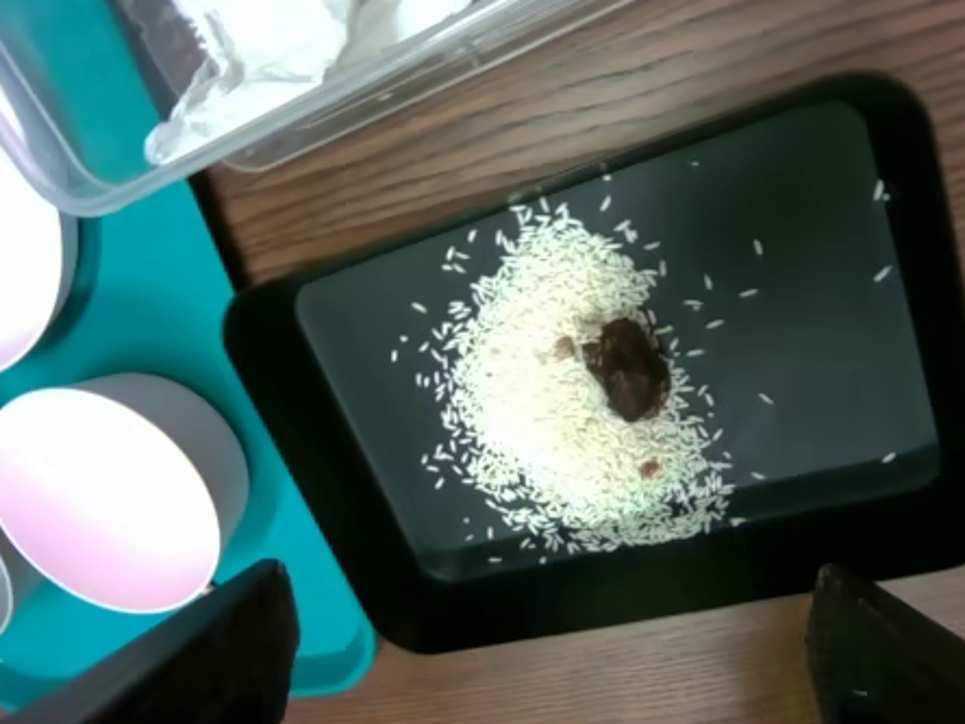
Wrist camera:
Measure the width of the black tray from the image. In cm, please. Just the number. 19.0
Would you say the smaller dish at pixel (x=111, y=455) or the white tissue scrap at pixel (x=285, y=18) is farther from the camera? smaller dish
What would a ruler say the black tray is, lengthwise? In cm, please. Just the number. 27.5
